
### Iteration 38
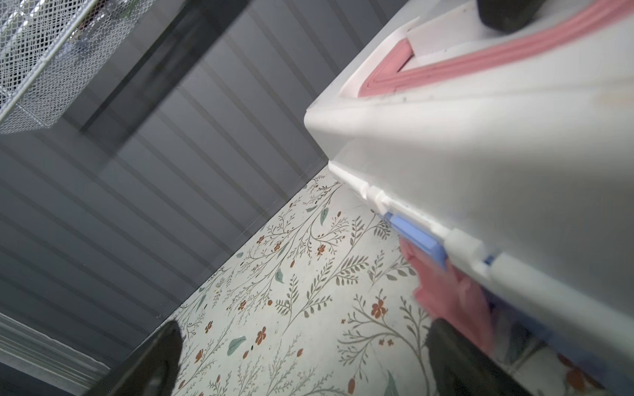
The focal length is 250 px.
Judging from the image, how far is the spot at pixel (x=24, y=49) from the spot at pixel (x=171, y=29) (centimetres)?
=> 18.6
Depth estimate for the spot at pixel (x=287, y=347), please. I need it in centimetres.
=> 23.2

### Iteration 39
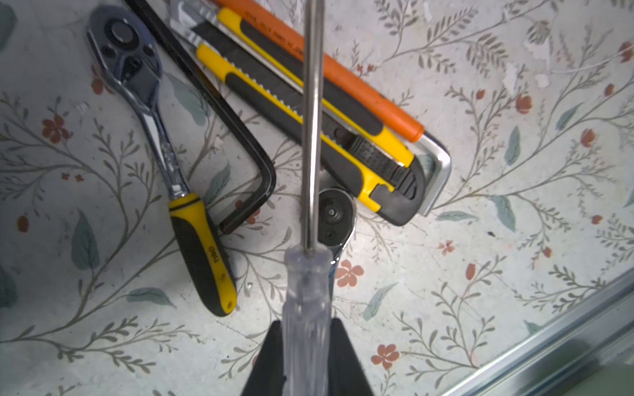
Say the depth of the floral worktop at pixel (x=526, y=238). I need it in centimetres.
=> 18.5
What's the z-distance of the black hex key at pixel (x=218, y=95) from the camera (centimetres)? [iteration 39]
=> 12.7

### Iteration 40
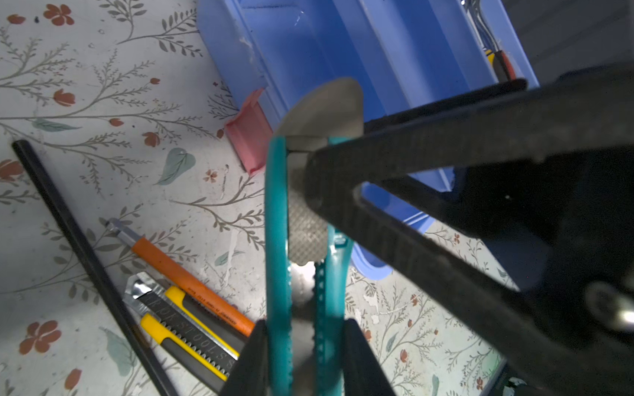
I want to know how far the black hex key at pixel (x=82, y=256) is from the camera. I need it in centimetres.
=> 15.0
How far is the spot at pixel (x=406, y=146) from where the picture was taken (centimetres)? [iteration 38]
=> 8.7

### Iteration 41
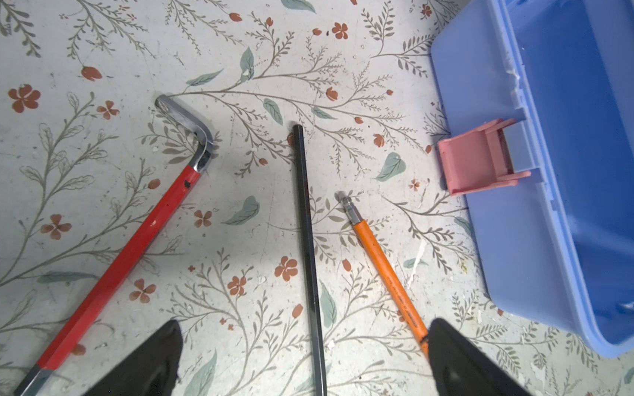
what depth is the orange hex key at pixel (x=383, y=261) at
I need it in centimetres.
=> 19.8
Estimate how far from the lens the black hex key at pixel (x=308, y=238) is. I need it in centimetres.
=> 18.6
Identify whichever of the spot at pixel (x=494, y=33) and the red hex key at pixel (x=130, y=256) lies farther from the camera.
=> spot at pixel (x=494, y=33)

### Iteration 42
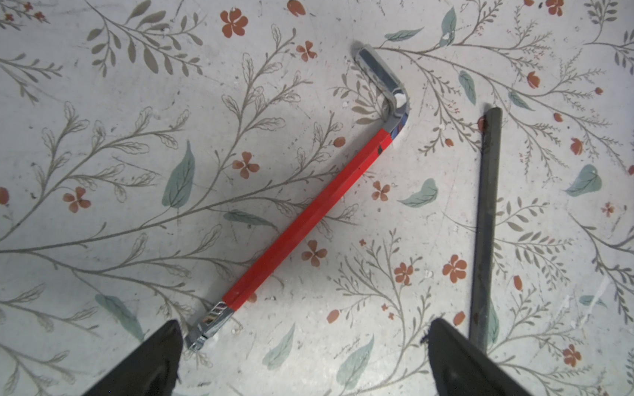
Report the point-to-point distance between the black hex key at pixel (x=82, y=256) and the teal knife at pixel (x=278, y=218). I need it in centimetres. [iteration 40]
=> 15.4
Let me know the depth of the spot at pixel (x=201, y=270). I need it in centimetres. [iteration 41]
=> 16.7

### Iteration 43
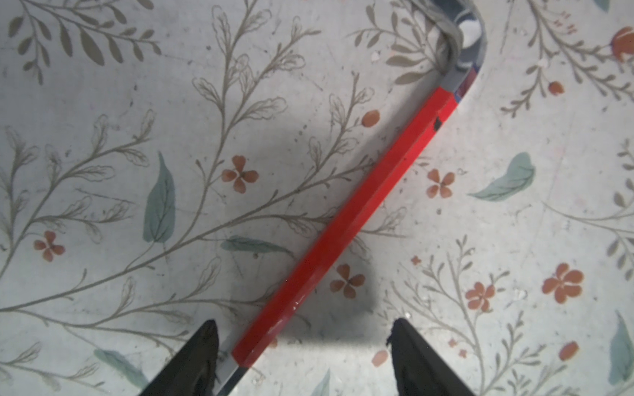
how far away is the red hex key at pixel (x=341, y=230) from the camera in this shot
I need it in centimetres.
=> 9.7
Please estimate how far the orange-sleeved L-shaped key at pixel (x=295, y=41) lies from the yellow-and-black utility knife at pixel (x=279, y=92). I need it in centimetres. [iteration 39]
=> 2.6
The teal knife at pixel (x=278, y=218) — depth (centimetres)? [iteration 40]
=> 8.0
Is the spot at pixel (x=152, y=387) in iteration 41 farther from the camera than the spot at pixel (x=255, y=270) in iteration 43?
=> No
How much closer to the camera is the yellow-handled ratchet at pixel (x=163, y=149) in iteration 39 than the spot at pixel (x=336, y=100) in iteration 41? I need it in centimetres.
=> 9.7
